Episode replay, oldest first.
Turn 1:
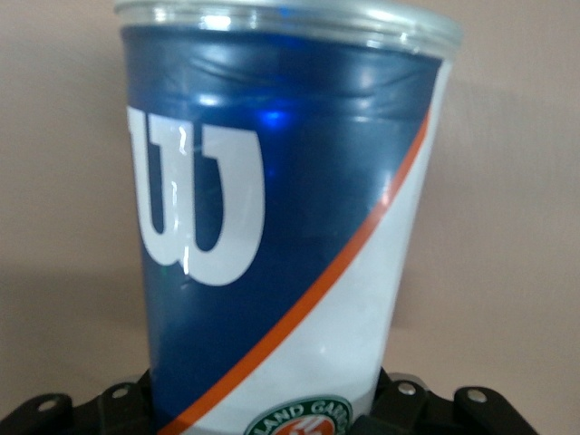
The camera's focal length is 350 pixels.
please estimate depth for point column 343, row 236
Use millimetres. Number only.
73
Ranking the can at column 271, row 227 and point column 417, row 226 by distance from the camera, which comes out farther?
point column 417, row 226
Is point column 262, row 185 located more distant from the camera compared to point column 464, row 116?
No
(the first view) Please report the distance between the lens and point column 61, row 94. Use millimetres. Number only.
147
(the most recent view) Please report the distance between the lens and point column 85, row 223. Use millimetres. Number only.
166
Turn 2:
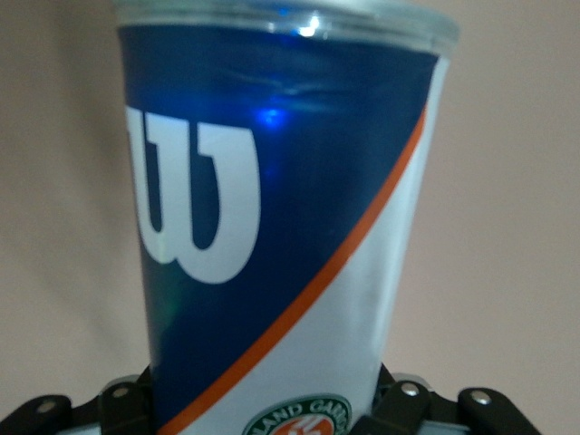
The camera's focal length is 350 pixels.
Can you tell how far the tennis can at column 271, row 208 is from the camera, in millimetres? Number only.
75
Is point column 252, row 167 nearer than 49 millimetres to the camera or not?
No
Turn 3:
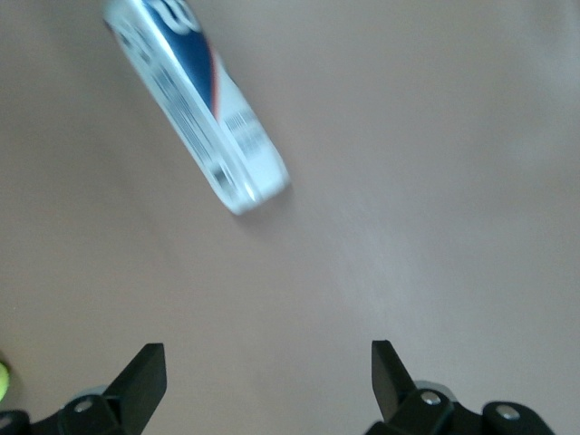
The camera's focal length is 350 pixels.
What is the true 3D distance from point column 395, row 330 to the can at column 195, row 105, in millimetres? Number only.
337
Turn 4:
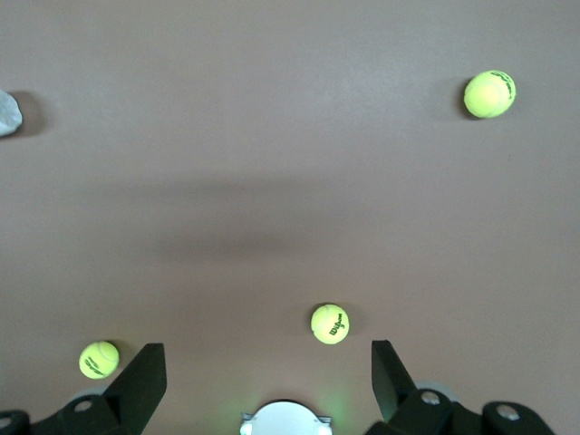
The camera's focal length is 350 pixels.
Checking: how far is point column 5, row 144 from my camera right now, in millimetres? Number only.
621
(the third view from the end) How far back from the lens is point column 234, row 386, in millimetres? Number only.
87
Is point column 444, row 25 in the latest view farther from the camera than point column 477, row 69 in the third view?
Yes
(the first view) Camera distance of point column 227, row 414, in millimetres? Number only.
83
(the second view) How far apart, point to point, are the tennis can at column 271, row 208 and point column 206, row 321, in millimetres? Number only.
32
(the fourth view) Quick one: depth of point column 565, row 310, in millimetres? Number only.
628
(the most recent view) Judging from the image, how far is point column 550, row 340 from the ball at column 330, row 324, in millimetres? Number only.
419
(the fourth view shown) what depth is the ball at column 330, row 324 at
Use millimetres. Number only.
603
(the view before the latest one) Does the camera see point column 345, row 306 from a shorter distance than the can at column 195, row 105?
No
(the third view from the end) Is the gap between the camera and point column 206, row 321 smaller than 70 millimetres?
No
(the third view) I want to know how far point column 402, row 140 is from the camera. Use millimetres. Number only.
378
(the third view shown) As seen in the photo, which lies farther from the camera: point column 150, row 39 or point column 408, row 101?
point column 408, row 101
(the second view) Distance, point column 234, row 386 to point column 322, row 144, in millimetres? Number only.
62
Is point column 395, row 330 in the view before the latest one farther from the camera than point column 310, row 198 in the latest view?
No
